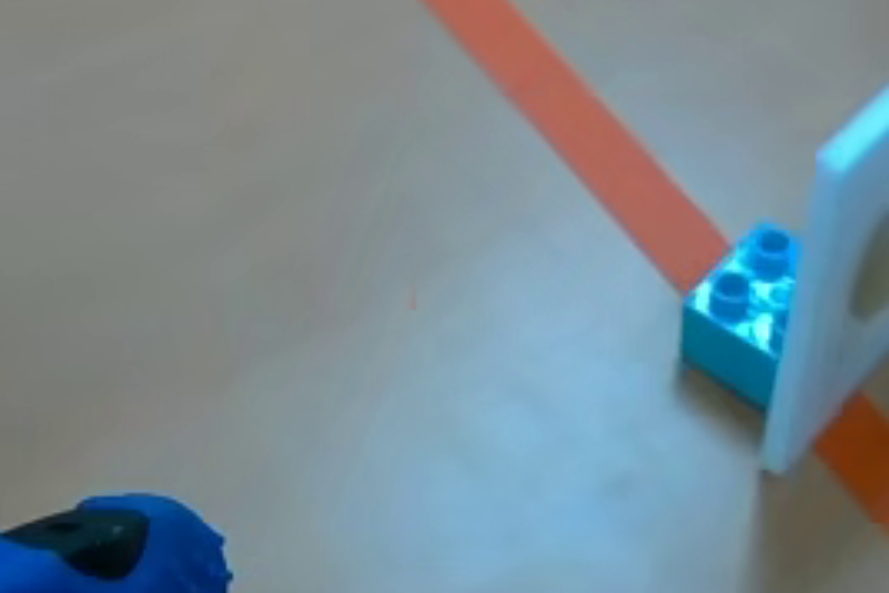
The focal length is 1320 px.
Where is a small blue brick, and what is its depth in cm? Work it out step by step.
Pixel: (737, 318)
Edge pixels: (720, 381), (753, 228)
Size in pixels = √((753 − 720)² + (381 − 228)²) = 157 px
Physical size ≈ 3.6 cm
Distance = focal length × physical size ÷ size in pixels = 1320 × 3.6 ÷ 157 = 30.3 cm
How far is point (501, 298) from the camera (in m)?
0.309
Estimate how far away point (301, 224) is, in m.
0.314
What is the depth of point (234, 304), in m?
0.302
